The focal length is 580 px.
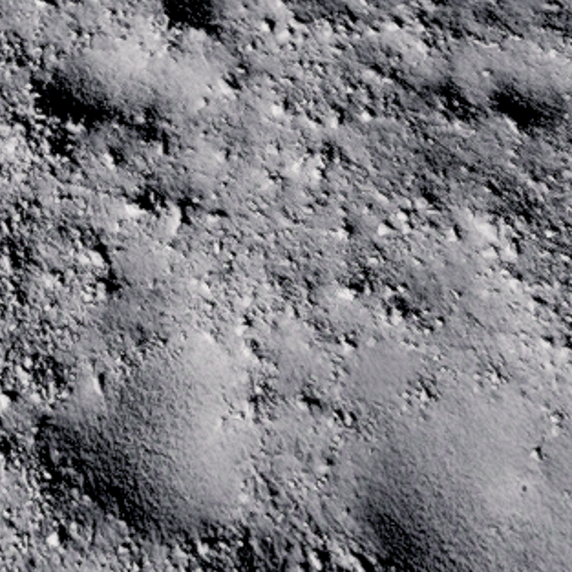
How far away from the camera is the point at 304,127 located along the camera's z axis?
11.4ft

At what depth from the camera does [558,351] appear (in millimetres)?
2962

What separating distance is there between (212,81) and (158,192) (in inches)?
32.4

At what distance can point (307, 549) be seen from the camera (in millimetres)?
2833

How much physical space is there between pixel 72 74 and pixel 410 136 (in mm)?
2219

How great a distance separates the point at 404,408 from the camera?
2.96m

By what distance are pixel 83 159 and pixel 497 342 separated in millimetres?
2619

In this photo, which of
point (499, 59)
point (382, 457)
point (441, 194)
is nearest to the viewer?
point (382, 457)

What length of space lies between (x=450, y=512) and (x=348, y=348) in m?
0.90

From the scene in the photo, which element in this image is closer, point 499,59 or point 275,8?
point 499,59

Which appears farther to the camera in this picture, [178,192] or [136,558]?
[178,192]

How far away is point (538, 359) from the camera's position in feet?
9.71

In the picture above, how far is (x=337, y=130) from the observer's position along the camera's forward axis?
3451mm

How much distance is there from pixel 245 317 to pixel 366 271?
70 cm

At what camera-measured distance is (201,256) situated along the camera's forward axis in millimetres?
3299

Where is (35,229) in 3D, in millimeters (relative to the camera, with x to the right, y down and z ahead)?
(-1441, -352, 3480)

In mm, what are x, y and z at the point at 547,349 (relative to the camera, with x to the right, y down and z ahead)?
(1349, 314, 2968)

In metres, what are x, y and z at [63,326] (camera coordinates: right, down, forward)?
(-1.19, 0.19, 3.29)

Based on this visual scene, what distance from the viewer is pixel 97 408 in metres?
3.14

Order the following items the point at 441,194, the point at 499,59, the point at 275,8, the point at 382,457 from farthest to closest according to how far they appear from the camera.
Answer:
the point at 275,8 > the point at 499,59 > the point at 441,194 > the point at 382,457

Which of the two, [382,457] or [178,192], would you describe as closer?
[382,457]

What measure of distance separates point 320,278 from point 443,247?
0.70m

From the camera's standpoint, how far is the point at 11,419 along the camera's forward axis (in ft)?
10.4
